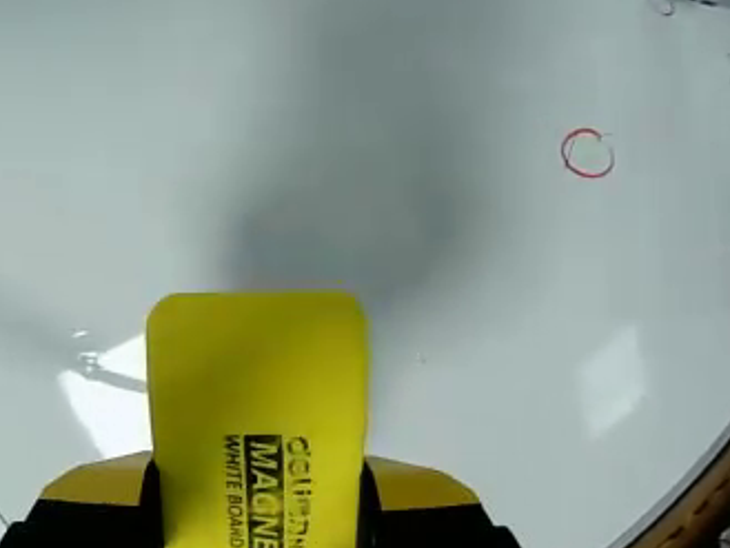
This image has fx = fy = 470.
**Question:** Estimate depth: the yellow eraser at pixel x=260, y=473. Give it in centimeters. Leave out the unit.
**Answer:** 9.1

**Question:** I want the one farther from the camera, the point at x=522, y=89 or the point at x=125, y=89.
**Answer:** point at x=522, y=89

**Question:** What is the distance between the camera and the point at x=498, y=438 (centimeters)? Leave out the unit.
**Answer:** 21.5

**Question:** From the camera, how far is the point at x=475, y=94 (centimeters)? Leave out the unit.
**Answer:** 19.5

**Question:** Of the point at x=160, y=196 and the point at x=495, y=453, is the latter farther from the camera?
**Answer:** Yes.

